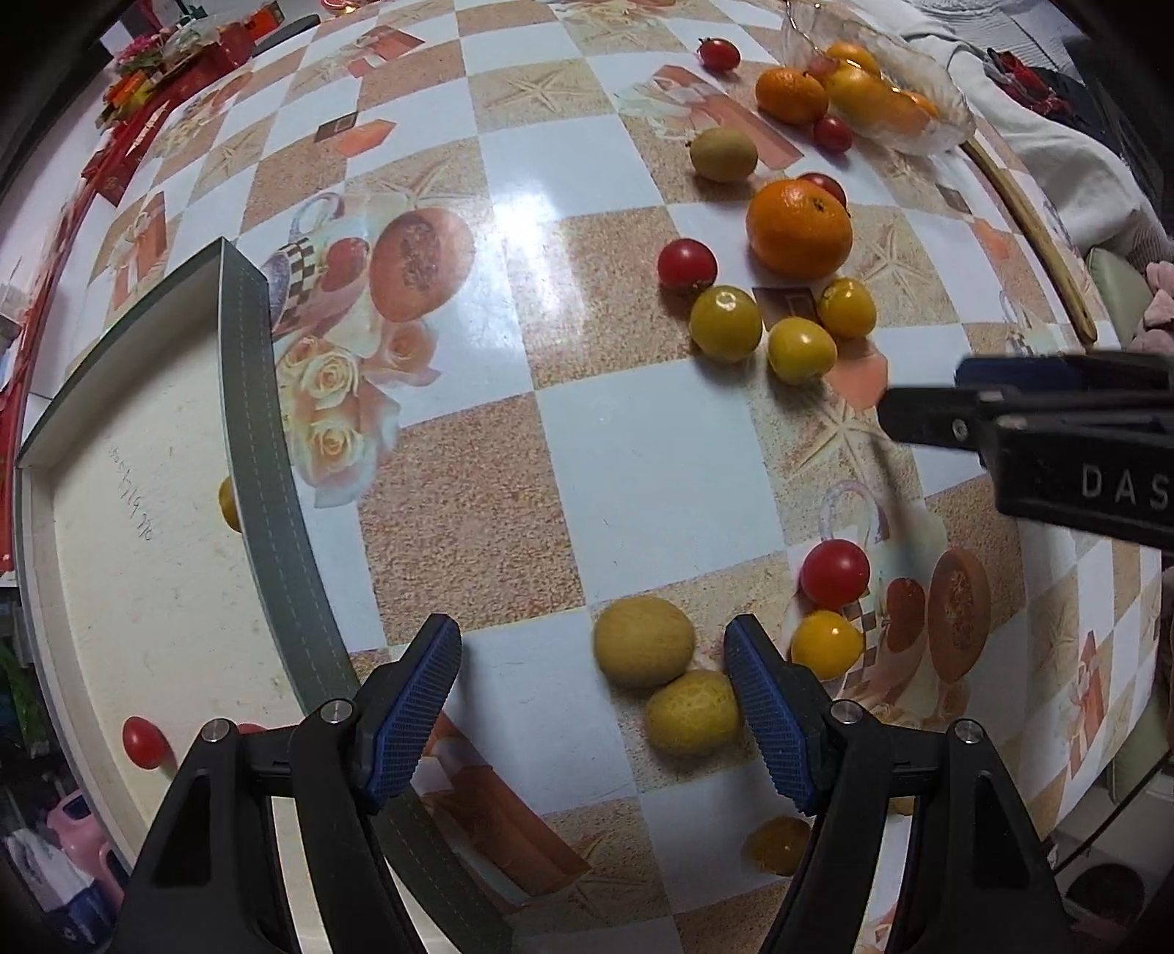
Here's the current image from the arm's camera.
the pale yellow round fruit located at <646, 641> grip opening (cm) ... 2.7
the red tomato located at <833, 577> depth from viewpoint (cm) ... 11.4
